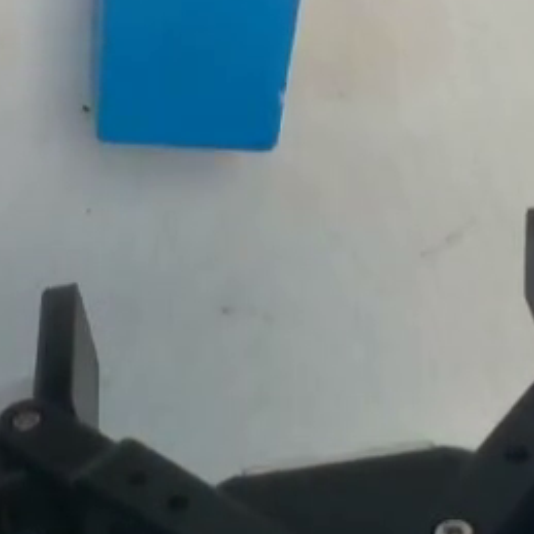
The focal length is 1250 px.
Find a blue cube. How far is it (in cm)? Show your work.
Pixel: (196, 11)
Edge pixels: (96, 37), (292, 42)
Apparent span = sqrt((292 - 96)**2 + (42 - 37)**2) = 196 px
Physical span ~ 4.9 cm
Depth = focal length * physical span / apparent span = 1250 * 4.9 / 196 = 31.2 cm
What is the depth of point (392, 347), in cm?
43.2
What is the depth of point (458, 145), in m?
0.389
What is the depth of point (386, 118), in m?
0.382
